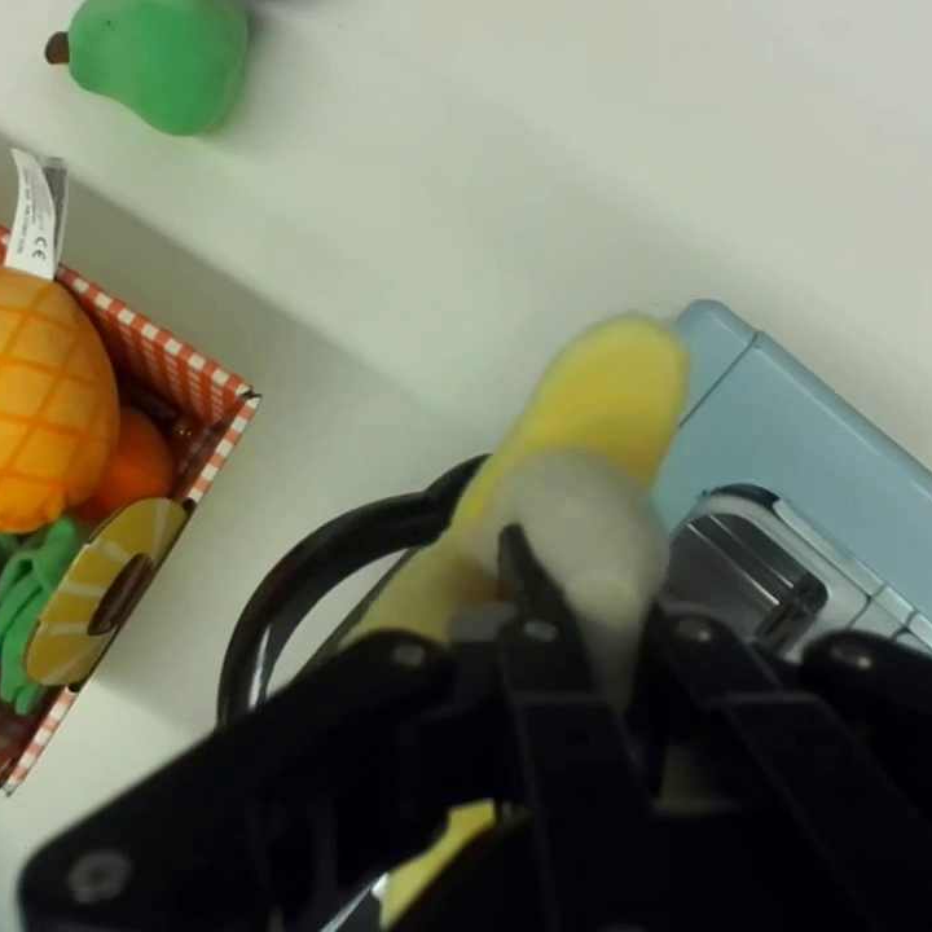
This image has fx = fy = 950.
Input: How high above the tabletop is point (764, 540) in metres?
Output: Its height is 0.186 m.
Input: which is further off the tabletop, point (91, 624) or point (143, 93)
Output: It's point (91, 624).
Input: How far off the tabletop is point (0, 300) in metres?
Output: It's 0.120 m up.
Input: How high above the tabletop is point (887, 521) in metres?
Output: It's 0.198 m up.
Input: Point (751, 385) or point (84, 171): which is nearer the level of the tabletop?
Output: Point (84, 171) is lower.
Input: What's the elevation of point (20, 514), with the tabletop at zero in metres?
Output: It's 0.114 m up.
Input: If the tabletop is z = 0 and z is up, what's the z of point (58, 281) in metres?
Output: Its height is 0.096 m.
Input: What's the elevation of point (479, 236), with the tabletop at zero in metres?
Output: Its height is 0.000 m.
